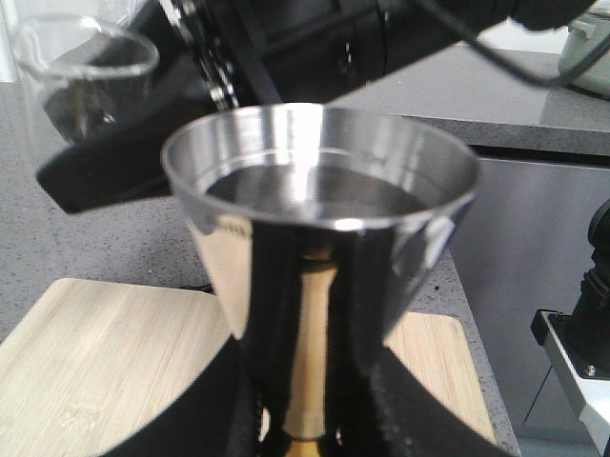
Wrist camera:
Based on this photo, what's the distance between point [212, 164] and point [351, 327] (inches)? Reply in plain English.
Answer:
About 1.7 inches apart.
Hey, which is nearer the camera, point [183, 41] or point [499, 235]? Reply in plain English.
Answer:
Pretty sure it's point [183, 41].
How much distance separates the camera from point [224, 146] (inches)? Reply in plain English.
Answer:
It's 3.7 inches away.
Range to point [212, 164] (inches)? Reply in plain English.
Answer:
It's 3.6 inches away.
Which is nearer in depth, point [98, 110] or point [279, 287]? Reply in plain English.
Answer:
Point [279, 287] is nearer.
